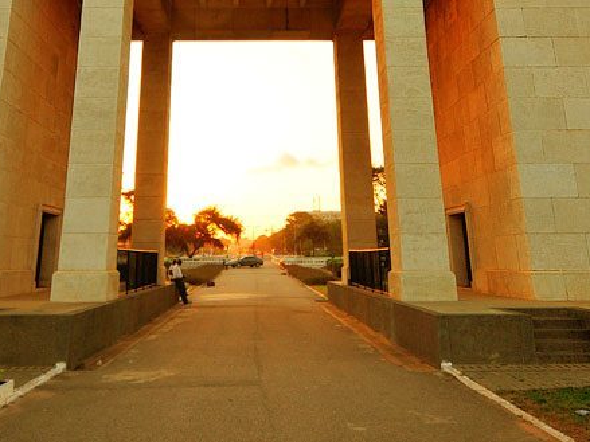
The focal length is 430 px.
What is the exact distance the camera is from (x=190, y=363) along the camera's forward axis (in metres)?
8.13

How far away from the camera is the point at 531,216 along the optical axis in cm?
1298

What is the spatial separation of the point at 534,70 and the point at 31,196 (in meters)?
16.8

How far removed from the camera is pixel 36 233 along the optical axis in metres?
14.3

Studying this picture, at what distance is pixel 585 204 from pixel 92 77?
14.6 meters

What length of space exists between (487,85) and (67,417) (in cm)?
1482

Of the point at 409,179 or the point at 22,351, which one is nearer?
the point at 22,351

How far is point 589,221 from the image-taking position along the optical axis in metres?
13.2

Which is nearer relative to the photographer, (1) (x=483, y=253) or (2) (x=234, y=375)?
(2) (x=234, y=375)

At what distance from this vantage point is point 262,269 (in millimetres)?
57424

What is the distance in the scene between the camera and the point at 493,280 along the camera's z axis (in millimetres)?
14325

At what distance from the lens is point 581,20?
14.5m

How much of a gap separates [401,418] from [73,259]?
902 cm

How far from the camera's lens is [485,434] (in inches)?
207

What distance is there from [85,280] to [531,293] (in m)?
12.0

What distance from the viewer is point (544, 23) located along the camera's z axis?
46.8 ft

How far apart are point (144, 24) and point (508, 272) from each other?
18.6 metres

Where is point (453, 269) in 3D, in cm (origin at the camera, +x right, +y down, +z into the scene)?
(583, 186, 1718)

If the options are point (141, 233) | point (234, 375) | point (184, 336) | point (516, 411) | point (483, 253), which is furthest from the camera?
point (141, 233)

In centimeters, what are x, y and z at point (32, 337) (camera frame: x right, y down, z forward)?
(-501, 223, 757)

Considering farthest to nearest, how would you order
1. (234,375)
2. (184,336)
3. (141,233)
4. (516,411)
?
(141,233)
(184,336)
(234,375)
(516,411)

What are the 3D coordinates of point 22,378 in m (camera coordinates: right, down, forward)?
(-4.70, 2.70, 6.80)

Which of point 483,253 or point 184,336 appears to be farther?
point 483,253
